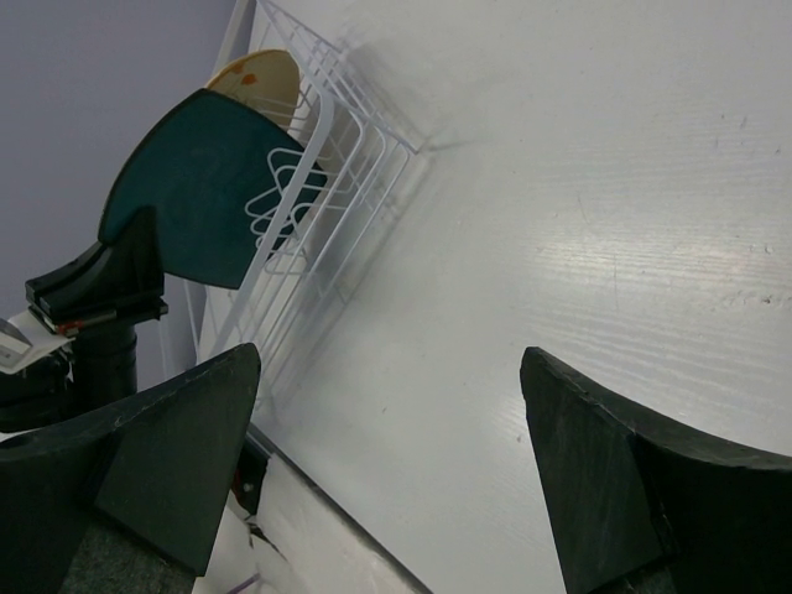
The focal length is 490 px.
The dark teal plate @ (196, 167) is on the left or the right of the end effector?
left

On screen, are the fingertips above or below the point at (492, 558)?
above

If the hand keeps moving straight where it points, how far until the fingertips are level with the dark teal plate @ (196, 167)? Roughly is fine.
0.29 meters

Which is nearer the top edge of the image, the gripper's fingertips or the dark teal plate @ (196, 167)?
the dark teal plate @ (196, 167)

